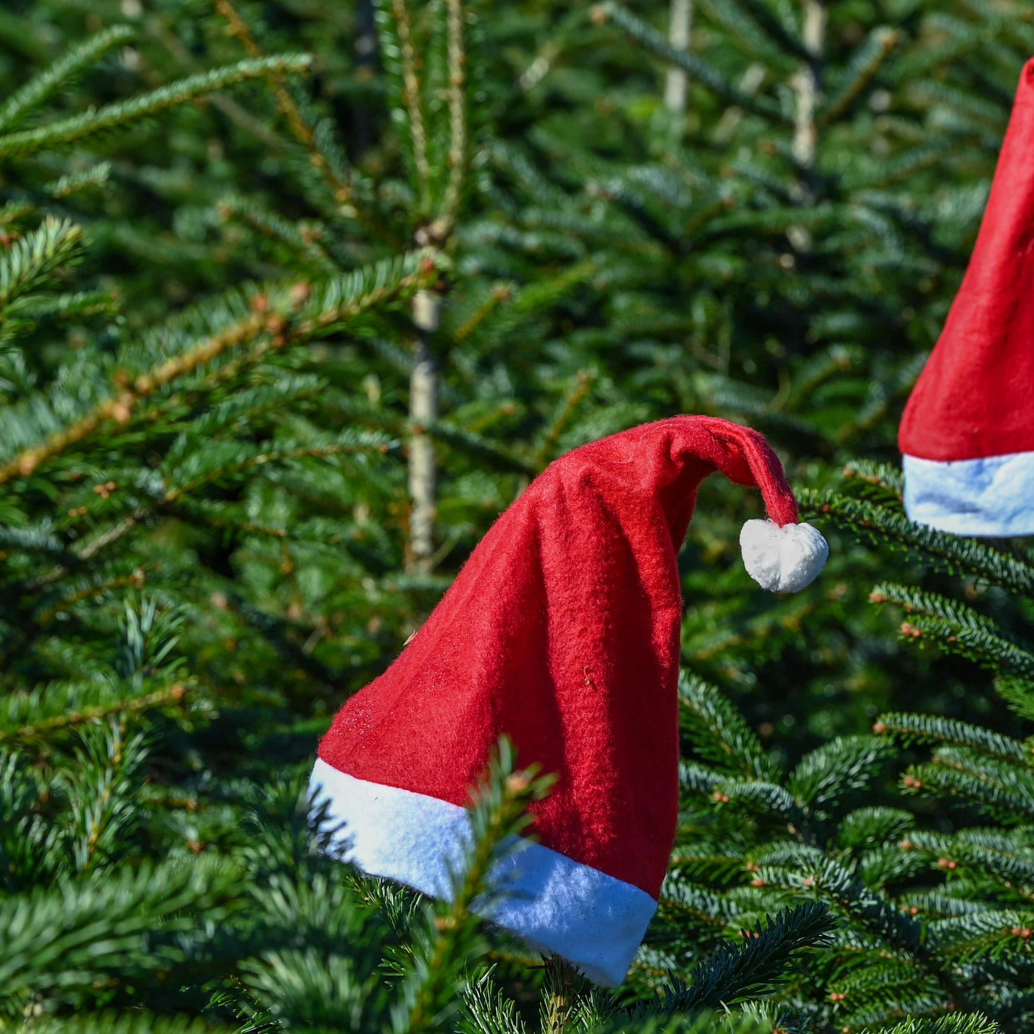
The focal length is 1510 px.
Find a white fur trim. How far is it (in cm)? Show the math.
Position in the image: (517, 876)
Edge pixels: (312, 781), (639, 943)
Size in the image = √((639 − 312)² + (943 − 781)²) = 365 px
Physical size ≈ 26.4 cm
Distance from the camera = focal length × physical size / size in the image = 1510 × 26.4 / 365 = 109.2 cm
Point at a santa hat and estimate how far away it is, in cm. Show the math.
Position in the image: (556, 687)
Edge pixels: (446, 897), (705, 418)
Size in the image = √((705 − 446)² + (897 − 418)²) = 545 px
Physical size ≈ 40.4 cm
Distance from the camera = focal length × physical size / size in the image = 1510 × 40.4 / 545 = 111.9 cm
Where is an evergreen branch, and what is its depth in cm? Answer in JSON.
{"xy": [78, 416], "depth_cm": 88.5}
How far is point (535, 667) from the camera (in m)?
1.119
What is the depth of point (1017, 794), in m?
1.404
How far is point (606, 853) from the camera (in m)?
1.101
